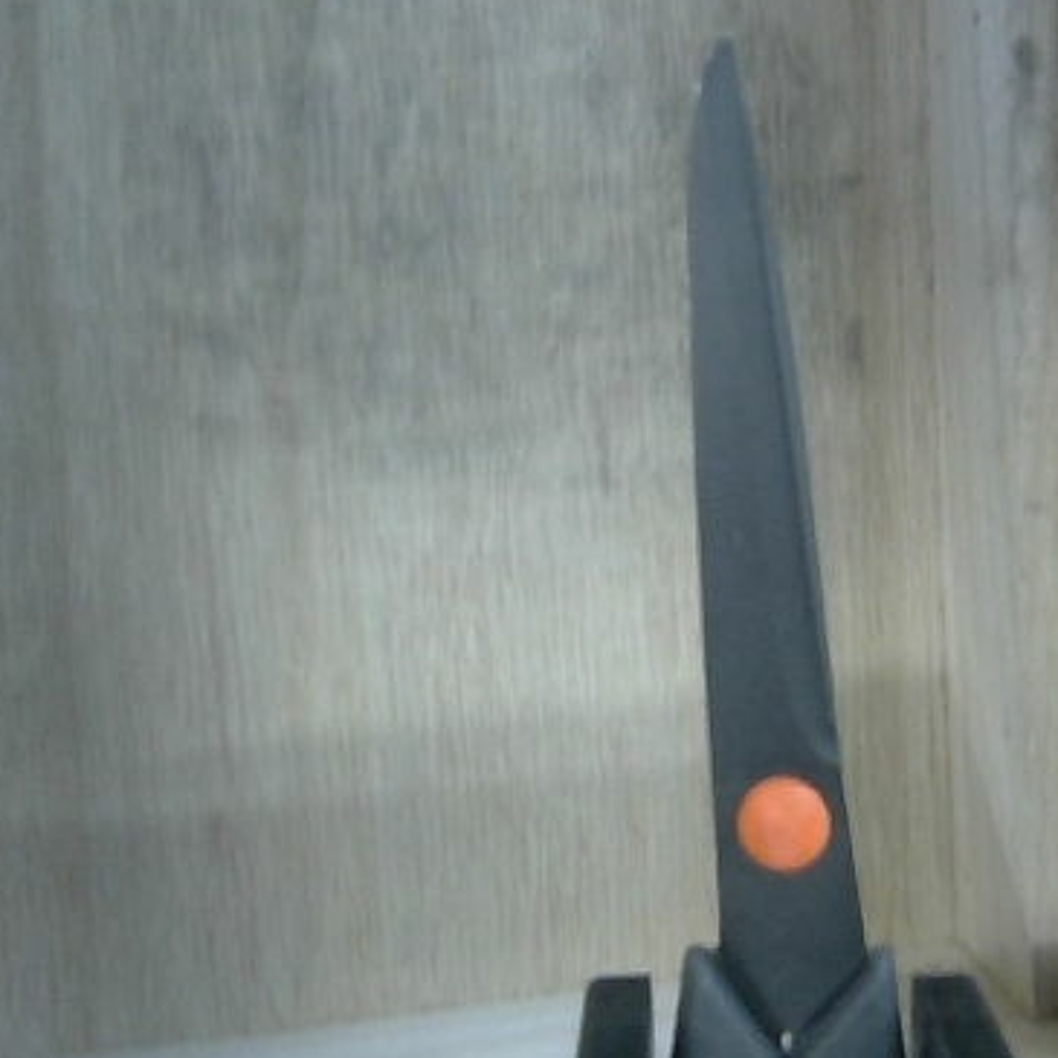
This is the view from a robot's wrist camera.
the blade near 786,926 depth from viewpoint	14 centimetres
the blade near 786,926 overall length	10 centimetres
